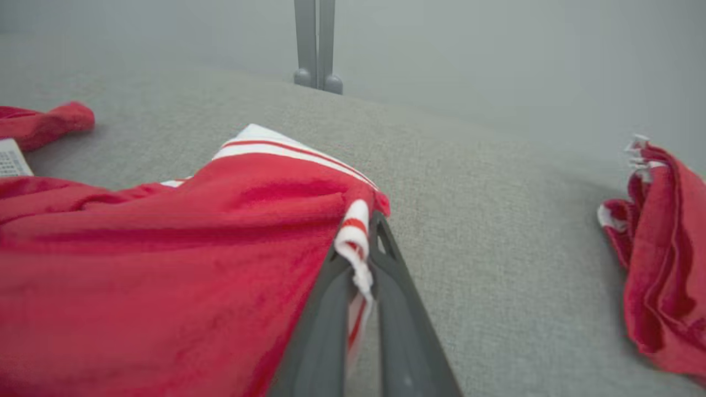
1. Could you estimate how far pixel (247, 64) is from the camera?
60.9 centimeters
2. Could you estimate how far pixel (298, 187) is from the camera?
15.9 centimeters
3. Could you estimate how far pixel (77, 32) is from the camera?
64.4 centimeters
4. Could you estimate how far pixel (127, 168) is from the camera?
19.2 centimeters
5. Could you estimate how far pixel (356, 40) is from the camera?
51.8 centimeters
6. Could you estimate how far pixel (94, 308) is from the camera?
12.5 centimeters
